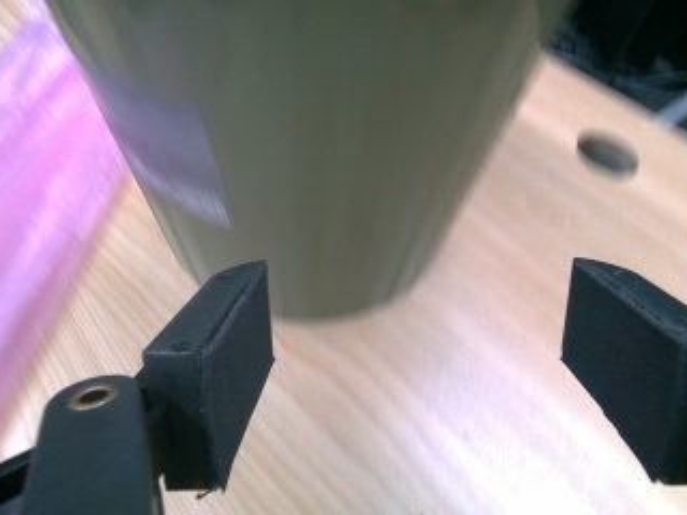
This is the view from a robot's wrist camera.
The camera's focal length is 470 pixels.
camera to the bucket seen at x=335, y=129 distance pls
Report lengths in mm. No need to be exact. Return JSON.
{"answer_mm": 130}

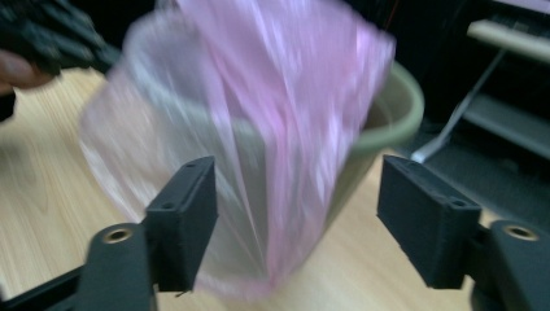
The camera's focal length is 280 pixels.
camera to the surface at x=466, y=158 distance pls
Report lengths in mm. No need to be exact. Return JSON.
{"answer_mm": 1804}

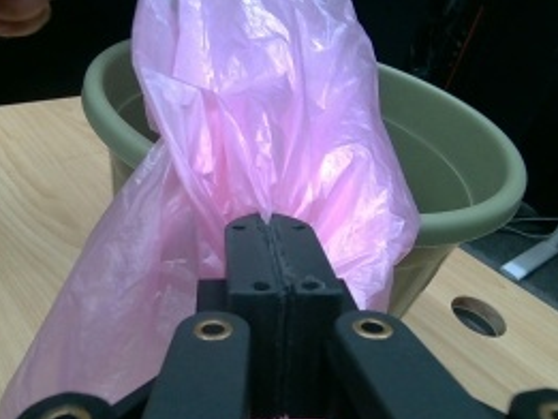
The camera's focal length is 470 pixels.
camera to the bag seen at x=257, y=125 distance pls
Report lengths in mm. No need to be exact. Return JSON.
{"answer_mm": 145}

